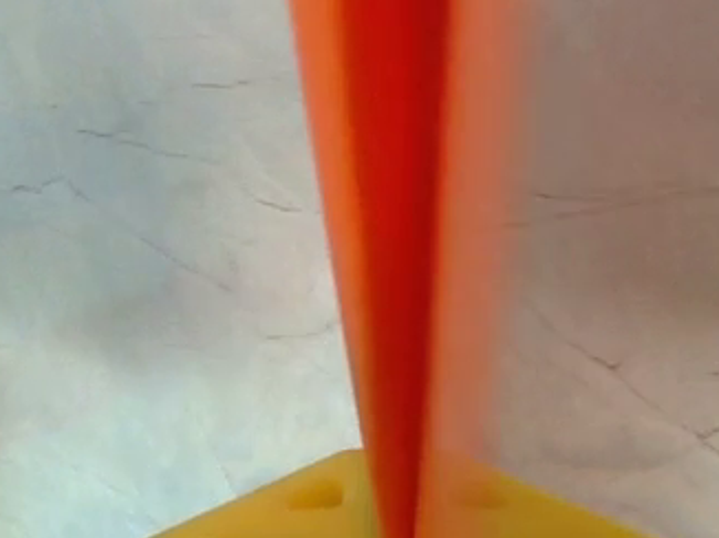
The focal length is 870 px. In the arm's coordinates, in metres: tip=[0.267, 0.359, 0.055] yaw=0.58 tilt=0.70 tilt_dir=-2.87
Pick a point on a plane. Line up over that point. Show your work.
Plane: pixel (395, 80)
Spot straight below the gripper: (583, 350)
Gap right in the picture ≈ -0.034 m
Gap up in the picture ≈ 0.036 m
Picture right, in the arm's axes = (cos(yaw), sin(yaw)) = (cos(0.58), sin(0.58)) = (0.836, 0.548)
Picture up, in the arm's axes = (-sin(yaw), cos(yaw)) = (-0.548, 0.836)
Move = gap right × picture right + gap up × picture up = -0.034 × (0.836, 0.548) + 0.036 × (-0.548, 0.836) = (-0.048, 0.011) m
New position = tip + move = (0.267, 0.359) + (-0.048, 0.011) = (0.219, 0.370) m
Distance to move = √((-0.048)² + 0.011²) = 0.049 m
Already lined up (within 0.02 m)? 0.049 ≥ 0.02, so no
